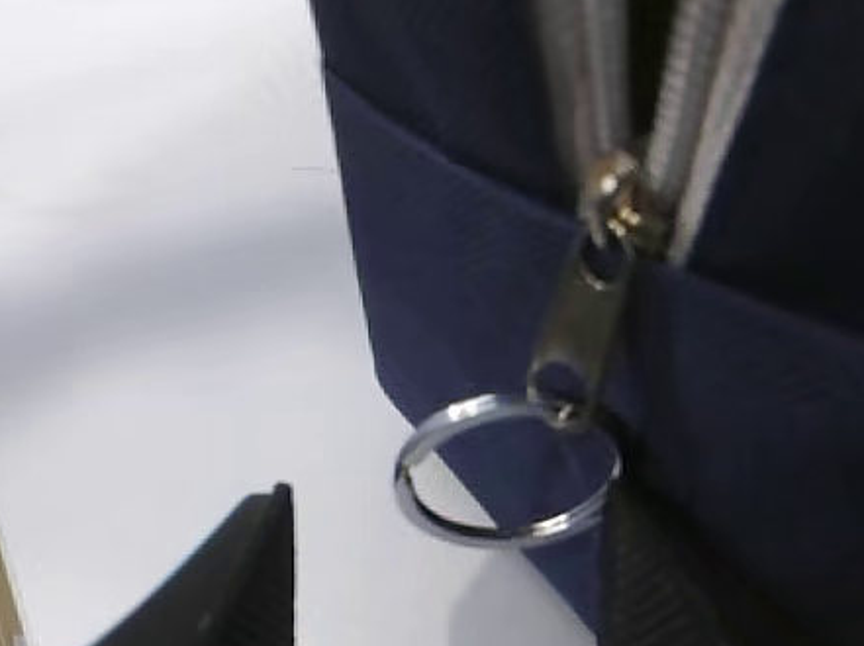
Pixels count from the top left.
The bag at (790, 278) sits 58 millimeters from the gripper's fingertips.
